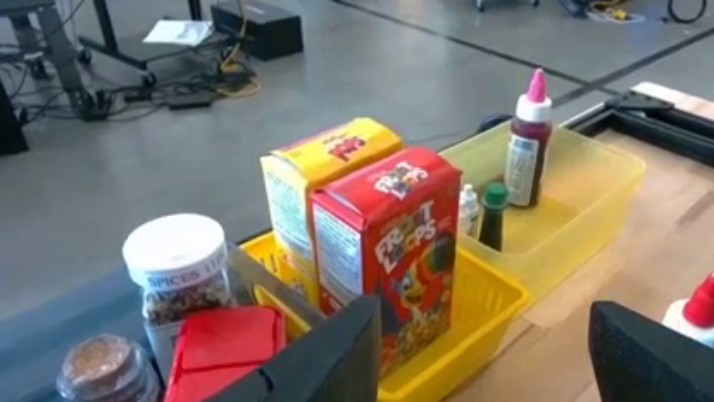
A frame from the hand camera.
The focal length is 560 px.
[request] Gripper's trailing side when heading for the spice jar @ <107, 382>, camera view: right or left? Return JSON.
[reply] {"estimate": "right"}
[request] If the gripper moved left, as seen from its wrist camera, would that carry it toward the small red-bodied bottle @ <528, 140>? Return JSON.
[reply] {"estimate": "no"}
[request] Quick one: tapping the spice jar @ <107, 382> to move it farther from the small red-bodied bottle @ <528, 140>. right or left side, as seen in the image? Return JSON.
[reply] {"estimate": "right"}
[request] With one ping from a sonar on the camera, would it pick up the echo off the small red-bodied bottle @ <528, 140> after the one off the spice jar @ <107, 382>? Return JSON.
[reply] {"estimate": "yes"}
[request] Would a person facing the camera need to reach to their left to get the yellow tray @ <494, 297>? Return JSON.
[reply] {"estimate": "yes"}
